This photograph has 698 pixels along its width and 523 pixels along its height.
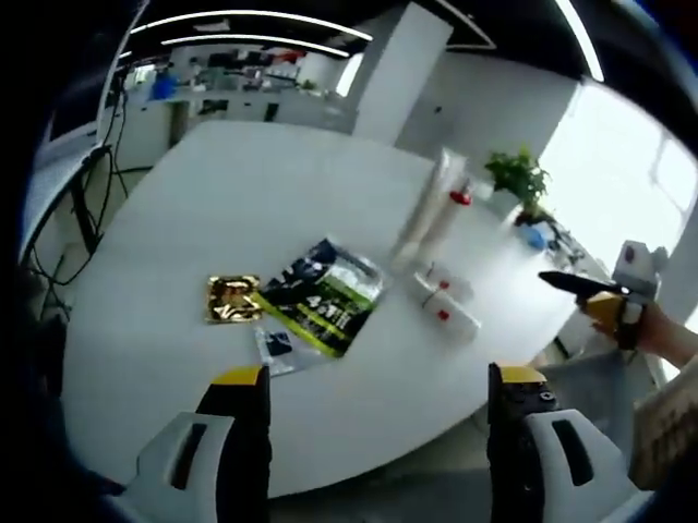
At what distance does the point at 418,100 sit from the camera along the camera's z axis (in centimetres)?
280.7

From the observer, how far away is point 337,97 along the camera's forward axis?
9.789ft

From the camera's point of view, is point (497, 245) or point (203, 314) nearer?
point (203, 314)

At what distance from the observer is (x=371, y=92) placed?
209.8 centimetres

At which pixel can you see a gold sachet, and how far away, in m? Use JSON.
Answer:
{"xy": [232, 298], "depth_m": 0.211}

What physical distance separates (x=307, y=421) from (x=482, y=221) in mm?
791

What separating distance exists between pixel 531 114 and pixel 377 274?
9.152ft

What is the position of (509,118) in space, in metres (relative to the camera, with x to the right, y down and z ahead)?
(1.580, -1.727, 1.894)

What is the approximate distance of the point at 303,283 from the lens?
0.856ft

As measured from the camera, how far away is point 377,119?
2417mm

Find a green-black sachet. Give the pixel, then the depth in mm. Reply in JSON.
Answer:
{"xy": [322, 295], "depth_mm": 259}

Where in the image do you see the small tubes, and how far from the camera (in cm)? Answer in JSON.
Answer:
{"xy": [445, 305], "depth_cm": 28.9}

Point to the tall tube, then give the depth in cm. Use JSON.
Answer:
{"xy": [423, 219], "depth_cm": 33.8}

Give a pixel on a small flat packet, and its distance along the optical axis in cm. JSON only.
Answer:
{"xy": [274, 343], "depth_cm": 19.6}

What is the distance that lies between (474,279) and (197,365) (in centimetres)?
45.0

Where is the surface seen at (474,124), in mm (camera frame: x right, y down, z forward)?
(1281, -1795, 2282)

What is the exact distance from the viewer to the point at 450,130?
2.57 meters

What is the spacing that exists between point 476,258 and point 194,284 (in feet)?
1.71

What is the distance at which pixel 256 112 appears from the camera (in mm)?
1577

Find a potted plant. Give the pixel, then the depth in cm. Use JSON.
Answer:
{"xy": [518, 180], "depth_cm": 84.5}

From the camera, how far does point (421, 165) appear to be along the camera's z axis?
1.05 metres

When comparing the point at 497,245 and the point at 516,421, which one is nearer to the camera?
the point at 516,421

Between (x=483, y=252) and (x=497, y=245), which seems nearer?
(x=483, y=252)
